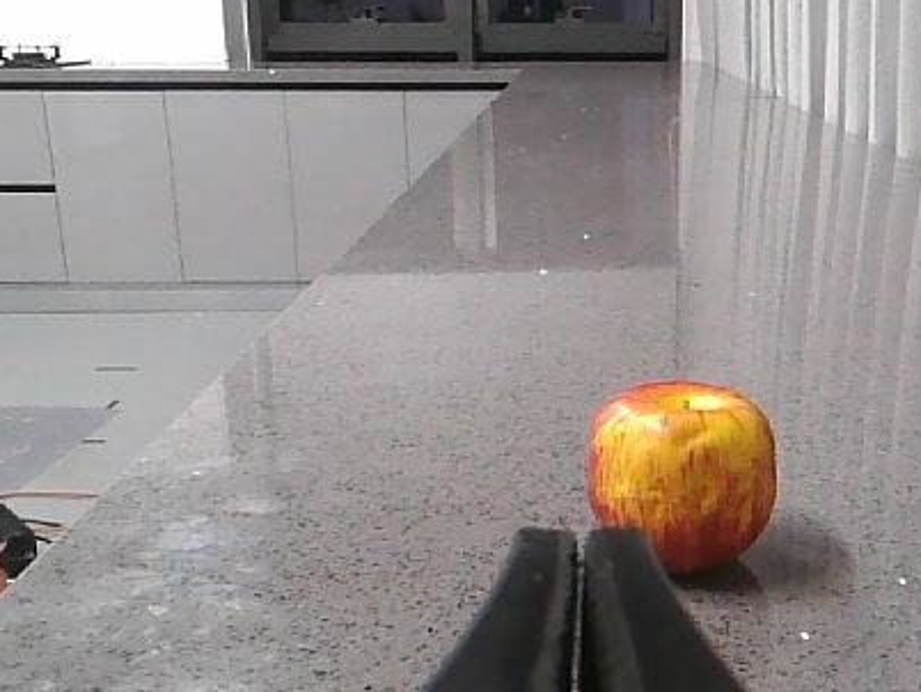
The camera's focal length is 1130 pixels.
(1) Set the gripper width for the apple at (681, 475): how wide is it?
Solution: 7.0 centimetres
